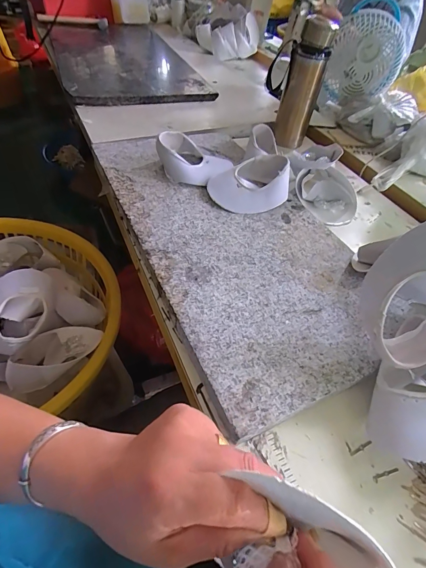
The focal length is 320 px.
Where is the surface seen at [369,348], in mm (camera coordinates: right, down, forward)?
(184, 75, 380)

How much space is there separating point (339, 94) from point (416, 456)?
877mm

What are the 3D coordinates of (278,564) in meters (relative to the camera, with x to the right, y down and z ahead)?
(0.034, 0.146, 0.169)

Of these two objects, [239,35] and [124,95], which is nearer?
[124,95]

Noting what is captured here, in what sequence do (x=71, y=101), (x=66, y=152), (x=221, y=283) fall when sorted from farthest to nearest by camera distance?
(x=66, y=152), (x=71, y=101), (x=221, y=283)

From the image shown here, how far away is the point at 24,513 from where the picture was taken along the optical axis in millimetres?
333

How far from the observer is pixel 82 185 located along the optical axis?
155.5 cm

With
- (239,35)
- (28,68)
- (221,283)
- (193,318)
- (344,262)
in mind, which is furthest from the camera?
(28,68)

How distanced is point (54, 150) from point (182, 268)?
1.682 meters

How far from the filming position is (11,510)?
12.95 inches

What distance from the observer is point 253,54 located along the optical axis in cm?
118.5

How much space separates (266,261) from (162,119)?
0.520 metres

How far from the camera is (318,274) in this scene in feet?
1.499

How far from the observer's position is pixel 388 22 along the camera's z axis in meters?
0.761

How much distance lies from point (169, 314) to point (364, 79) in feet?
2.675

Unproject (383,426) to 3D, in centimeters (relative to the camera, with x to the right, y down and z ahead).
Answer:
(16.8, 14.0, 31.9)

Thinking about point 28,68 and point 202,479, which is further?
point 28,68

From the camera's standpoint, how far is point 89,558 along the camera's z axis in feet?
1.084

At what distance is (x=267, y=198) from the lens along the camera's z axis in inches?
21.57

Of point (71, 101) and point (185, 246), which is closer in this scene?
point (185, 246)

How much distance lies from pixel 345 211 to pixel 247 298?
31.6 centimetres

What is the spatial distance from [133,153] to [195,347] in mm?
443

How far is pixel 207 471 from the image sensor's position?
177 millimetres
